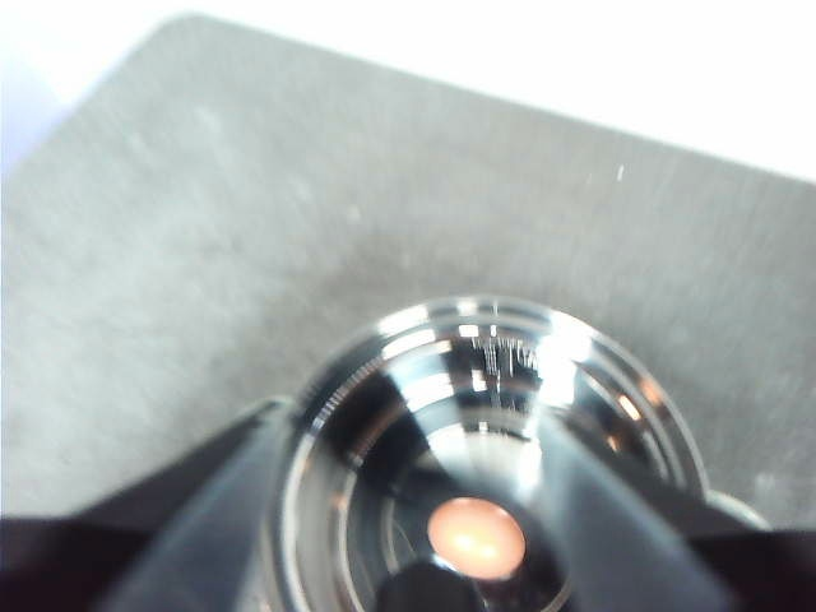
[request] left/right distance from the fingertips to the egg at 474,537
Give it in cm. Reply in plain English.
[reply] The horizontal offset in the image from the tool tip to the egg at 474,537 is 3.9 centimetres to the right.
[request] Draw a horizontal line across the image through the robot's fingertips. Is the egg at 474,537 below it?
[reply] Yes.
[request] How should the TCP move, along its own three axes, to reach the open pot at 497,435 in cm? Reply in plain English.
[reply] Measured from the fingertips in the gripper frame, the open pot at 497,435 lies 5.9 centimetres to the right, 17.1 centimetres down and 24.4 centimetres forward.
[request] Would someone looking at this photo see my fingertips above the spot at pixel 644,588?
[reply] Yes.
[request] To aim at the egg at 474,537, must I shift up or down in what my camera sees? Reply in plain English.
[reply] In my own camera frame, to point at the egg at 474,537 I have to go down.
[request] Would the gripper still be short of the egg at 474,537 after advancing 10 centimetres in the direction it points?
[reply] Yes
